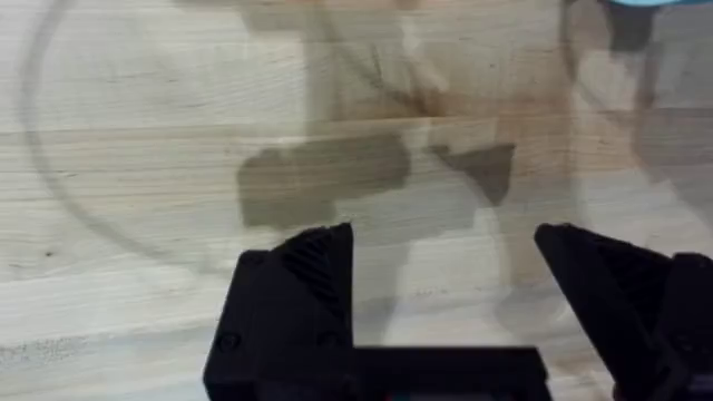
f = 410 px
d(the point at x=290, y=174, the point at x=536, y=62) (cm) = 17.8
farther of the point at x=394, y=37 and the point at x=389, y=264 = point at x=389, y=264
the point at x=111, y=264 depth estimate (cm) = 26.2
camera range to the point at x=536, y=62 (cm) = 26.8
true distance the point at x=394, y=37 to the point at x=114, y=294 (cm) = 24.6
